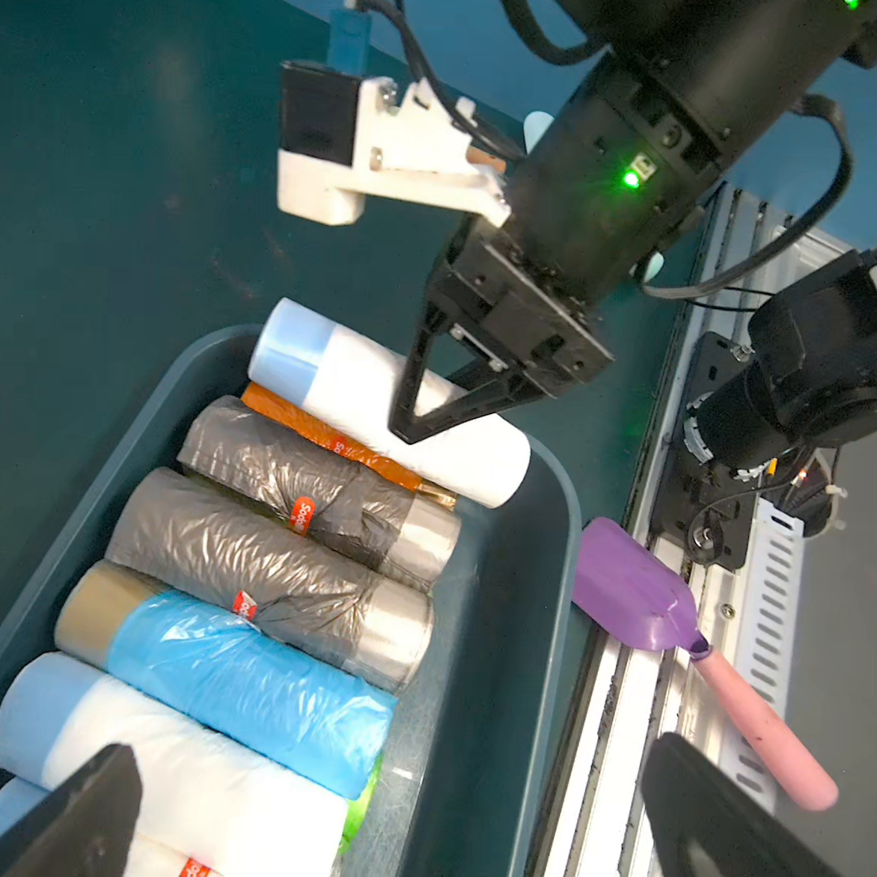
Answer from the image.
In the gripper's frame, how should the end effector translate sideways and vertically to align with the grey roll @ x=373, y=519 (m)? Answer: The sideways and vertical offset from the gripper's axis to the grey roll @ x=373, y=519 is 0.006 meters to the left and 0.050 meters down.
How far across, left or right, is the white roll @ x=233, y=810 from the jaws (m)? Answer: 0.061 meters to the left to line up with the white roll @ x=233, y=810.
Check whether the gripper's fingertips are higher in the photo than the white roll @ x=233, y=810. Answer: Yes.
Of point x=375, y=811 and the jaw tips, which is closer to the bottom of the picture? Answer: Point x=375, y=811 is nearer the bottom of the picture than the jaw tips.
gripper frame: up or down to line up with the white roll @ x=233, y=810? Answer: To aim directly at the white roll @ x=233, y=810, the end effector must shift, in its own frame, down.
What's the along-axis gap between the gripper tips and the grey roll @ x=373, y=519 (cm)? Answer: Approximately 15.2 centimeters.
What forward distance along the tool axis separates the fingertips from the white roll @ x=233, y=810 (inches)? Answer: About 2.4 inches along the axis.
